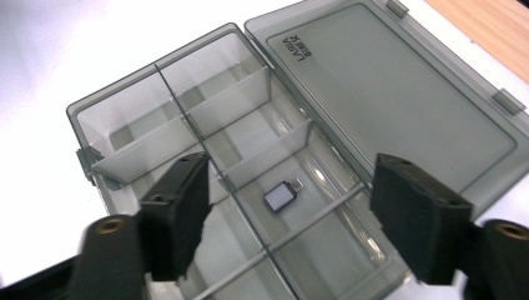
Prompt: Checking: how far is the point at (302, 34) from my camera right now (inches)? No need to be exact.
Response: About 9 inches

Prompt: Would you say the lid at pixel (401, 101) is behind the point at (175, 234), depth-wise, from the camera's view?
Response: Yes

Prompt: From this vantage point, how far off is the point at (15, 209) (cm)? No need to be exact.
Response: About 20 centimetres

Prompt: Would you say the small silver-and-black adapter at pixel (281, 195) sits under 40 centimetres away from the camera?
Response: Yes

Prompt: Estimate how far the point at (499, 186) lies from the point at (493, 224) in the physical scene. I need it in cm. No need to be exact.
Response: About 15 centimetres

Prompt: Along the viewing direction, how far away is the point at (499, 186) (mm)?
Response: About 179 millimetres

